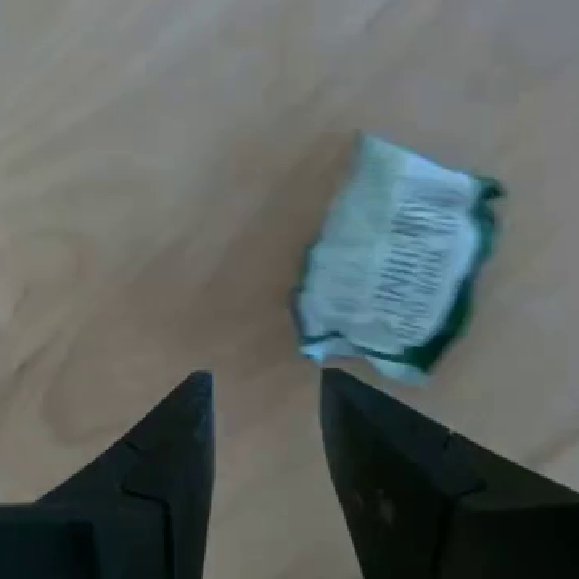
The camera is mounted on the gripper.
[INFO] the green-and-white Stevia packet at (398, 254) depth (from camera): 10.5 centimeters
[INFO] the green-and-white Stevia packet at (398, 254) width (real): 3.3 centimeters
